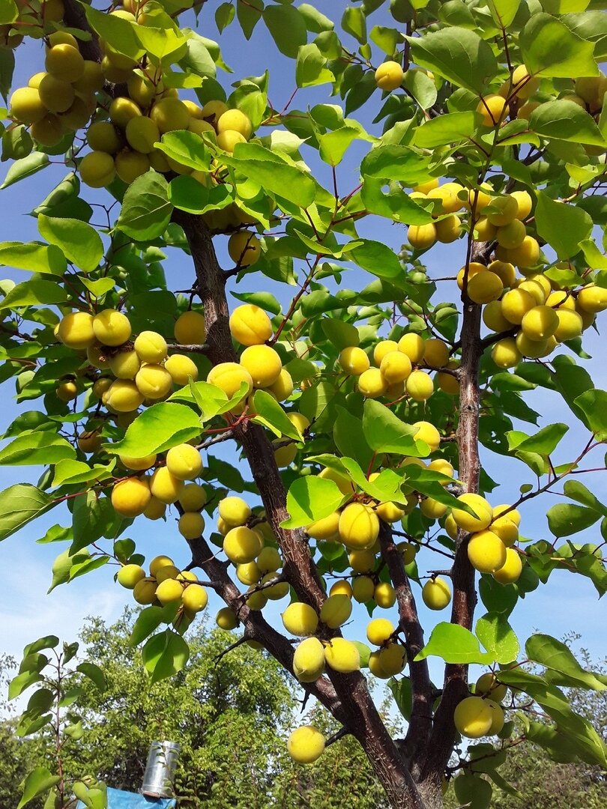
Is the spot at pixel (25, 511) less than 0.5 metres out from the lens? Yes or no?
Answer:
No
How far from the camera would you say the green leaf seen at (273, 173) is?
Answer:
0.687 metres
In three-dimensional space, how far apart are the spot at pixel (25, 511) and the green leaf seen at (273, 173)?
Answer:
0.421 metres
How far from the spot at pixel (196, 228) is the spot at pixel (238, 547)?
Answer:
0.364 metres
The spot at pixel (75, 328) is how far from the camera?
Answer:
0.816 metres
